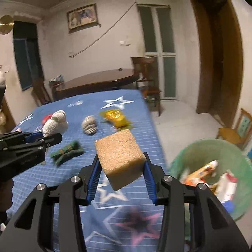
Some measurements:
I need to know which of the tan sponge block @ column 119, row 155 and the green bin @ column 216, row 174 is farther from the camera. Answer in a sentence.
Between the tan sponge block @ column 119, row 155 and the green bin @ column 216, row 174, the object deeper in the scene is the green bin.
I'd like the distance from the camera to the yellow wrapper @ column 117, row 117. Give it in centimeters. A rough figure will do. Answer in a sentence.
Along the camera's viewing axis, the yellow wrapper @ column 117, row 117 is 36 centimeters out.
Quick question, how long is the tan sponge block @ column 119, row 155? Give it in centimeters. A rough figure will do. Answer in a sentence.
The estimate for the length of the tan sponge block @ column 119, row 155 is 5 centimeters.
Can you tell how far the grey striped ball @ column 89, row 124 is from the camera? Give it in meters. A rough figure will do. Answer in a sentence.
The grey striped ball @ column 89, row 124 has a depth from the camera of 0.36 meters.
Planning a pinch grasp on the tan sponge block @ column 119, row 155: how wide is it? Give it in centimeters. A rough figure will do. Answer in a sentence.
The real width of the tan sponge block @ column 119, row 155 is roughly 4 centimeters.
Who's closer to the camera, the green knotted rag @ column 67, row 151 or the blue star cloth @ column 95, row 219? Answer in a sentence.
Between the green knotted rag @ column 67, row 151 and the blue star cloth @ column 95, row 219, the one more in the foreground is the blue star cloth.
